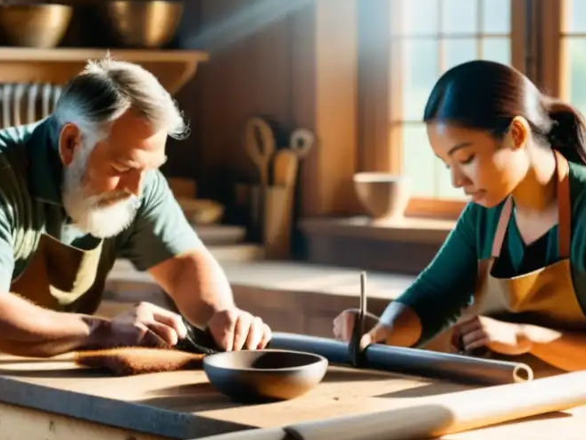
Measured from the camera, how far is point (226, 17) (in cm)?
557

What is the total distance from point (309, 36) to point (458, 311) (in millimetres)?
2151

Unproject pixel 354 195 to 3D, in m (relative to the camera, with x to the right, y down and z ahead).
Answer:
(0.23, -0.09, 5.42)

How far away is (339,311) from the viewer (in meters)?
4.55

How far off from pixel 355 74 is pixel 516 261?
2265 millimetres

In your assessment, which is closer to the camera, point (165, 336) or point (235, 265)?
point (165, 336)

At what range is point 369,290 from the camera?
4.63 meters

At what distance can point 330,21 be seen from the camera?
530 cm

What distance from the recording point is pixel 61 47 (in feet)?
17.5

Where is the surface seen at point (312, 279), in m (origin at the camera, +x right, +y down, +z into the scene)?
(0.07, 0.20, 4.90)

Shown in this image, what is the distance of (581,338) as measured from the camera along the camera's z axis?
9.66 ft

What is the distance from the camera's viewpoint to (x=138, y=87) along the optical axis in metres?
3.18

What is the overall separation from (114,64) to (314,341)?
0.79m

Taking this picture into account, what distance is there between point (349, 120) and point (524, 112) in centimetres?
237

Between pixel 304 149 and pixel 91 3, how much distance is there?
3.28 feet

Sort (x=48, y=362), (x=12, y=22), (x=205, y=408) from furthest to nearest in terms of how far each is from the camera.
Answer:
1. (x=12, y=22)
2. (x=48, y=362)
3. (x=205, y=408)

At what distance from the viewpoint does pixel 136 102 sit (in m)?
3.17

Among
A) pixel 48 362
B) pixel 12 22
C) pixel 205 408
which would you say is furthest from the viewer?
pixel 12 22

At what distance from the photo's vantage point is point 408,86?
17.6 ft

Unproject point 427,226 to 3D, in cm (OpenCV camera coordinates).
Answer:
(47, 2, 503)

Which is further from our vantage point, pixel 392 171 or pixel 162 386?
pixel 392 171

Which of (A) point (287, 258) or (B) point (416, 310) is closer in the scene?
(B) point (416, 310)

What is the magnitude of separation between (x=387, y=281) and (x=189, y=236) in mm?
1423
